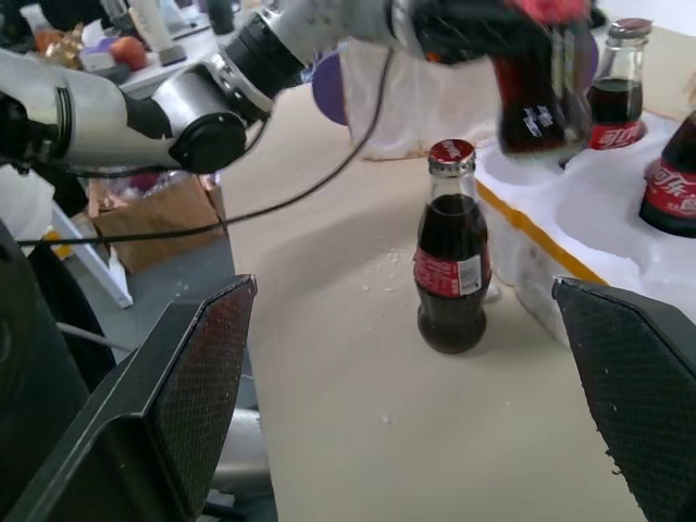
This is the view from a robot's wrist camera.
How much distance separates the camera from the spot at [392, 237]?
A. 93.6 cm B. 47.5 cm C. 12.2 cm D. 24.1 cm
-> B
How much distance separates the camera from the spot at [63, 42]?
A. 129.1 cm B. 216.2 cm
-> A
How much distance separates the camera from the spot at [653, 201]?
A. 30.7 cm B. 17.9 cm
-> A
How much distance separates the camera from the spot at [285, 402]?
A. 67.4 cm B. 35.6 cm
-> B
How much distance separates the camera from the spot at [342, 99]?
A. 91.3 cm B. 54.9 cm
-> B
How much distance separates the camera from the spot at [343, 357]?
A. 37.7 cm B. 20.9 cm
-> A
Checking: how far is the spot at [172, 443] from my camera right now?
A. 24.5 cm B. 12.3 cm C. 49.0 cm D. 6.2 cm
-> D
